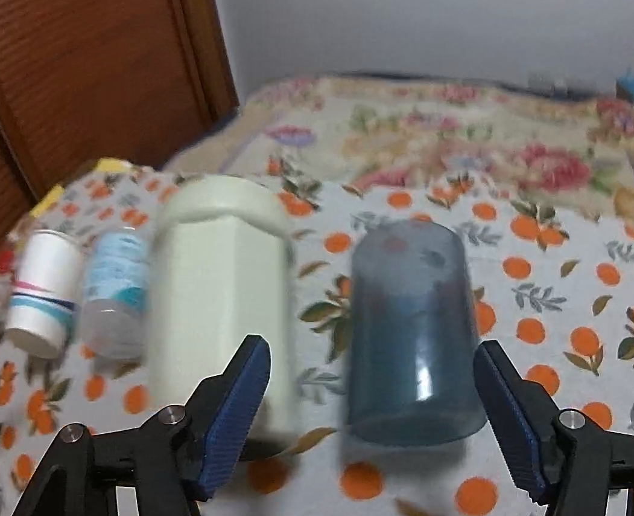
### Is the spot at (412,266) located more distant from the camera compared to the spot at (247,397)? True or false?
true

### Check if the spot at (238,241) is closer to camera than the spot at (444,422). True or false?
false

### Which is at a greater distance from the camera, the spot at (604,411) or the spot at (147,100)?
the spot at (147,100)

